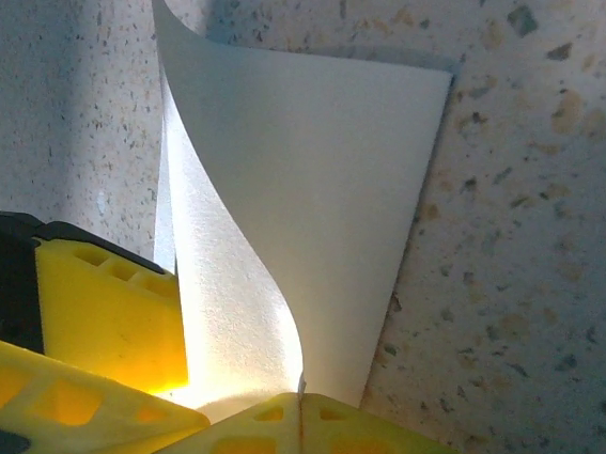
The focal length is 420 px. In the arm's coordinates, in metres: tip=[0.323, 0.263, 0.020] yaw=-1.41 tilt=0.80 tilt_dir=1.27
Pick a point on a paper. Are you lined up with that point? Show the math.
Paper: at (296, 155)
Spot straight below the gripper: (333, 398)
Offset right in the image ≈ -0.006 m
Offset up in the image ≈ 0.058 m
Image right, in the arm's axes = (cos(yaw), sin(yaw)) = (cos(-1.41), sin(-1.41)) = (0.160, -0.987)
Image up, in the arm's axes = (-sin(yaw), cos(yaw)) = (0.987, 0.160)
Move = offset right × image right + offset up × image up = -0.006 × (0.160, -0.987) + 0.058 × (0.987, 0.160) = (0.056, 0.015) m
Target = tip + move = (0.323, 0.263) + (0.056, 0.015) = (0.379, 0.278) m
Distance to move = √(0.056² + 0.015²) = 0.058 m
Lined up (within 0.02 m)? 0.058 ≥ 0.02, so no
